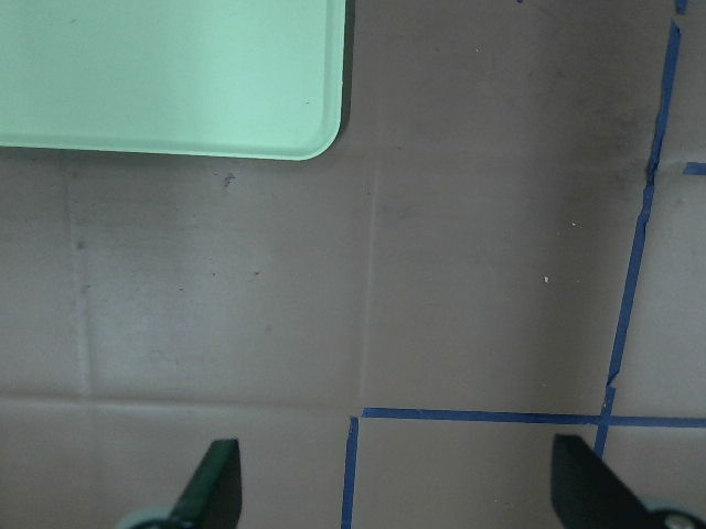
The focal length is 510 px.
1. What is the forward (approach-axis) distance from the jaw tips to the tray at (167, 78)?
25.7 centimetres.
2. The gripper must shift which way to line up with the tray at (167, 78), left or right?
Left.
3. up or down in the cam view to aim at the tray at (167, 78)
Up.
